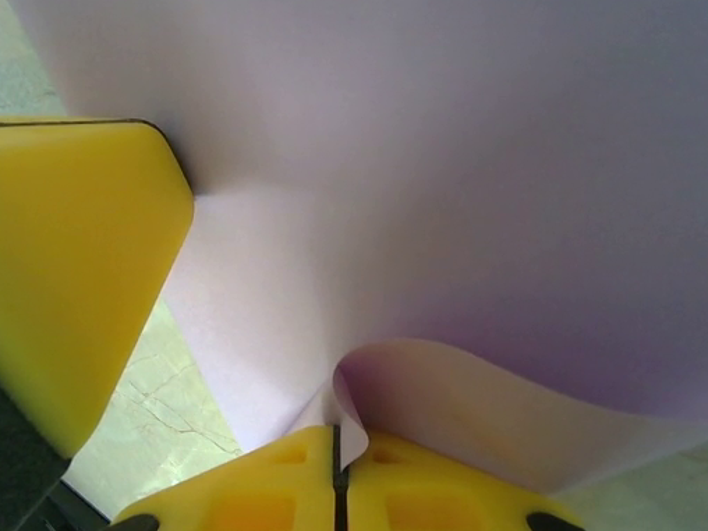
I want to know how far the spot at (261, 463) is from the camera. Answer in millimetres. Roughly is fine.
approx. 76 mm
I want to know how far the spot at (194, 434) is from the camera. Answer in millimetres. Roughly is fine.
approx. 142 mm
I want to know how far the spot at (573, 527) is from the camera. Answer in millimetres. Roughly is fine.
approx. 62 mm
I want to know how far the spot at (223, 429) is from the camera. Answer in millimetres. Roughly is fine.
approx. 128 mm
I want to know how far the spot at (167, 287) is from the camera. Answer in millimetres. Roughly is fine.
approx. 106 mm
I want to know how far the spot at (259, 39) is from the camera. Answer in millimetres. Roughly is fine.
approx. 60 mm
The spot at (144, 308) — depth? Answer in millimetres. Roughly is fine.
approx. 67 mm
